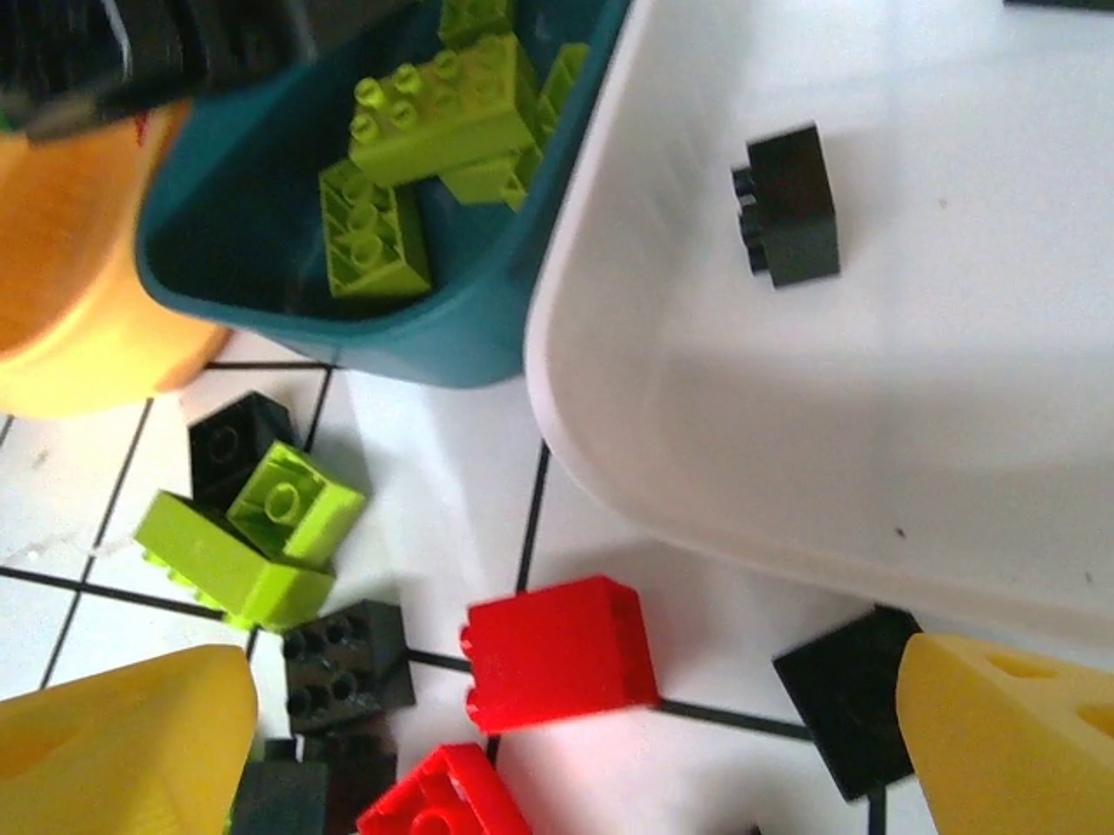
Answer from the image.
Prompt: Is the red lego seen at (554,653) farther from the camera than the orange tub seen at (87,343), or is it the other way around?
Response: The orange tub.

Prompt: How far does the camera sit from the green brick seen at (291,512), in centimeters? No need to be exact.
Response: 23 cm.

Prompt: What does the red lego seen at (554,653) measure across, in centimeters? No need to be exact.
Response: 3 cm.

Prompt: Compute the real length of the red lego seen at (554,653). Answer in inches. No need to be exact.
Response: 2 in.

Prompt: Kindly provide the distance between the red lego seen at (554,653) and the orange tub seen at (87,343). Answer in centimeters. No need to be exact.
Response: 21 cm.

